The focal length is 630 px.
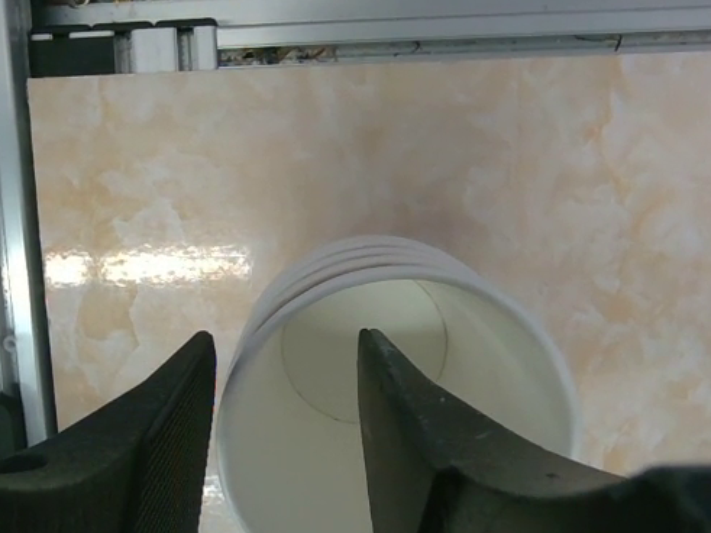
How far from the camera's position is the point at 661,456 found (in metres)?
0.317

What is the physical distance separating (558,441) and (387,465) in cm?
7.3

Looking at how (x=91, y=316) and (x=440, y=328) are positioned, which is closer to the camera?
(x=440, y=328)

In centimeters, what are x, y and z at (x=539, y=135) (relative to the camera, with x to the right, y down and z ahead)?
(8.1, -5.9, 28.9)

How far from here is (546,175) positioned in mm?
292

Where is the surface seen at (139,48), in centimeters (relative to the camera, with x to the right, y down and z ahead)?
(-10.0, -10.1, 28.0)

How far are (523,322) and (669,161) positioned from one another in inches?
6.76

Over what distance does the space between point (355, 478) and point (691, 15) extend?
0.837ft

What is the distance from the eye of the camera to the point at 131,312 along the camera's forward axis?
11.22 inches

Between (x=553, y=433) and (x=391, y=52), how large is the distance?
0.197 metres

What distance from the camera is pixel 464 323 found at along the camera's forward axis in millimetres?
226

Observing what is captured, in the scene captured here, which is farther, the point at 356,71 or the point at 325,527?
the point at 356,71

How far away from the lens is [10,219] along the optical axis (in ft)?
0.893

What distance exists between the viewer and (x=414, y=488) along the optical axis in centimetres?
8.0

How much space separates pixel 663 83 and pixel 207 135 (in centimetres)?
20.3

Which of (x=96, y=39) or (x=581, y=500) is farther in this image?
(x=96, y=39)

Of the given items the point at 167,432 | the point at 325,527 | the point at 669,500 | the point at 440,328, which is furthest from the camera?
the point at 440,328

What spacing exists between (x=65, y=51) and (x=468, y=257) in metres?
0.209

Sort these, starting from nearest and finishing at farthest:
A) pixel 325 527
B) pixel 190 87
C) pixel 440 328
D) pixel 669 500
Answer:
pixel 669 500 < pixel 325 527 < pixel 440 328 < pixel 190 87

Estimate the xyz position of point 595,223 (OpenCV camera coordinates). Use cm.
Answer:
(10.8, -2.0, 29.7)

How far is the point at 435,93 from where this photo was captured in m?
0.282

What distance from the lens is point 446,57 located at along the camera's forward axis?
0.285 meters

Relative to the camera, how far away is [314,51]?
11.52 inches
